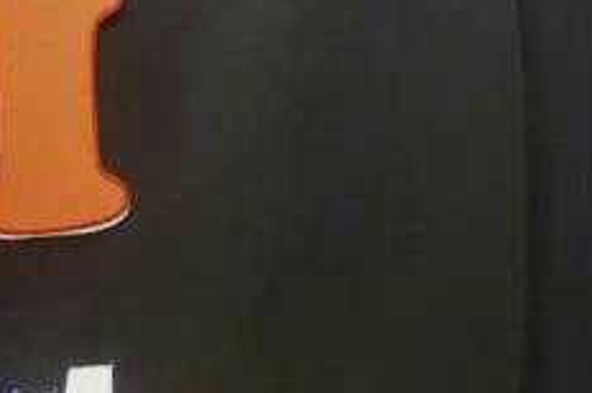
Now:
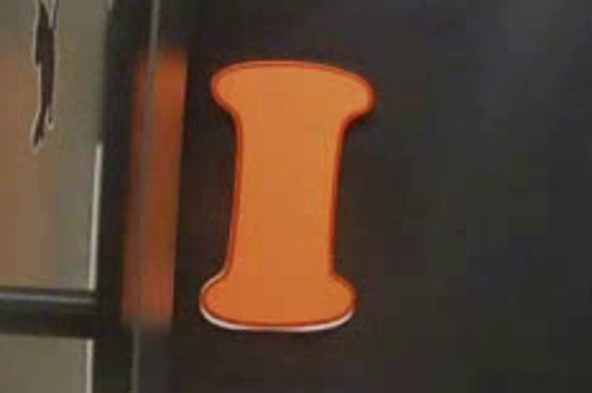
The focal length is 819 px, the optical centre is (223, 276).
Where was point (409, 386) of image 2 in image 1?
[195, 280]
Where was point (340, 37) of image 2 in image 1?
out of view
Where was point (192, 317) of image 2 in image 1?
out of view
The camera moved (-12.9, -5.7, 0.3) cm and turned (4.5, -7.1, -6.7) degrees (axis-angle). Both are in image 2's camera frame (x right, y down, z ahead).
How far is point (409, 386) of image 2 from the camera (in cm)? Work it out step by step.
Match in image 1: (195, 280)
Lens distortion: too large to triangulate
Depth by eye ≈ 88.0 cm
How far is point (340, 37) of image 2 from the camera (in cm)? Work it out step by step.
Match in image 1: out of view, so can't triangulate
Depth by eye ≈ 84.5 cm
